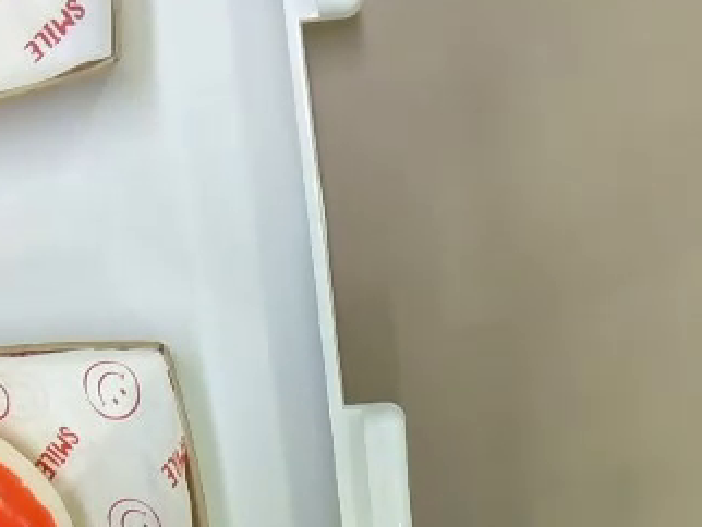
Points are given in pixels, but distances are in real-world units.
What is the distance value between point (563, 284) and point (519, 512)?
0.070 m

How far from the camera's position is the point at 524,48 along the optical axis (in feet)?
0.697

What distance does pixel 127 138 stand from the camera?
0.209 meters

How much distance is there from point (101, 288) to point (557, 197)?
0.427 feet

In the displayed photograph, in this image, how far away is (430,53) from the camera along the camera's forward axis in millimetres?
213

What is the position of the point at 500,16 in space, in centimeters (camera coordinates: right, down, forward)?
(4.2, -6.9, 21.1)

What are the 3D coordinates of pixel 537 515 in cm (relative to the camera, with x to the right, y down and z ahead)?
(5.8, 7.5, 22.9)

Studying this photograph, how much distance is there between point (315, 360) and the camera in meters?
0.213

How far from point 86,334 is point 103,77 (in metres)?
0.073

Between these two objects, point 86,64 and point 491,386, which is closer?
point 86,64

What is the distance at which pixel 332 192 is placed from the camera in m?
0.217

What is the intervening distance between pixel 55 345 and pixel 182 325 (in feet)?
0.123

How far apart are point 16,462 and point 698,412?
0.669 feet

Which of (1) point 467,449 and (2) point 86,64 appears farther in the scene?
(1) point 467,449

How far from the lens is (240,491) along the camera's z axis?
0.721 ft

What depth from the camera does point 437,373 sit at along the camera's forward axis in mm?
223

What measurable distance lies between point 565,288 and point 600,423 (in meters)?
0.042

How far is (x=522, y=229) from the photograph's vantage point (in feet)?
0.716

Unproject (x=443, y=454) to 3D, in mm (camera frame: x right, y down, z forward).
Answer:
(28, 55, 226)

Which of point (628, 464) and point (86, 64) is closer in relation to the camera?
point (86, 64)

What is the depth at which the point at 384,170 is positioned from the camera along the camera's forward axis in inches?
8.53
